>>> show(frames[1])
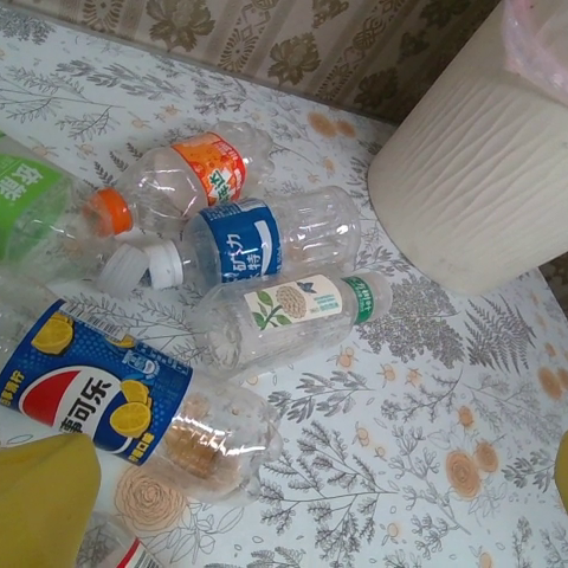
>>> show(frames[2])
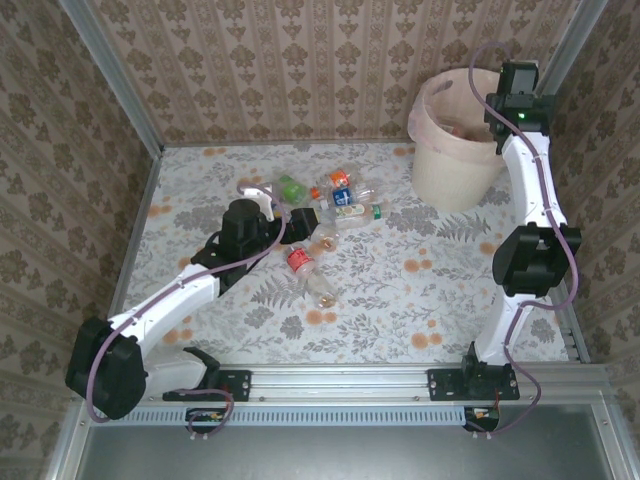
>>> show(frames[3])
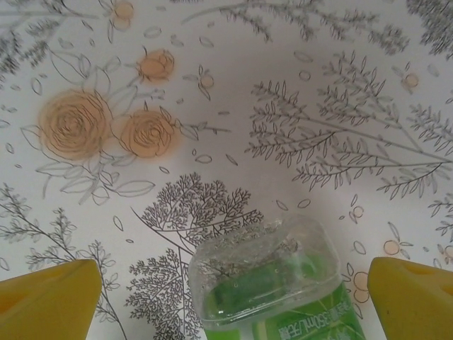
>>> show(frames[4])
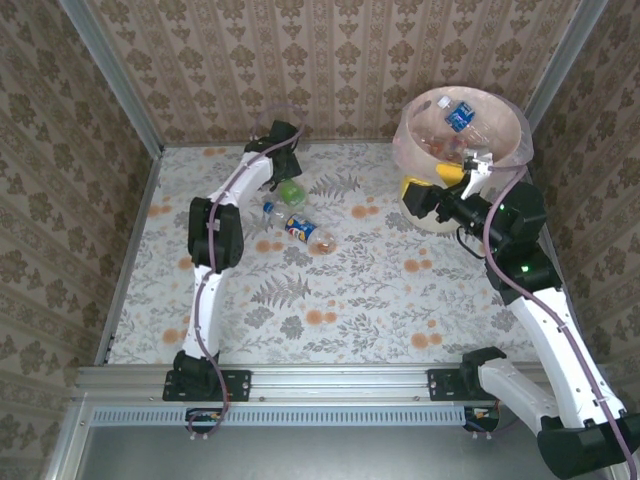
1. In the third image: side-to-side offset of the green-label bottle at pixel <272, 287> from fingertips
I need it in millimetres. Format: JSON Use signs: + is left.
{"left_mm": -13}
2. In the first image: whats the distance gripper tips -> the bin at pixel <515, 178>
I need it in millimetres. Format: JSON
{"result_mm": 373}
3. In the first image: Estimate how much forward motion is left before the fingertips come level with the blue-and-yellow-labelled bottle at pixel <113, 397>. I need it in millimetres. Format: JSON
{"result_mm": 101}
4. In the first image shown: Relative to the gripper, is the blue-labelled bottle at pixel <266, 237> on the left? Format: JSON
{"result": true}
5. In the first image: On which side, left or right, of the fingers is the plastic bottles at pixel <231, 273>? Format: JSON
{"result": "left"}
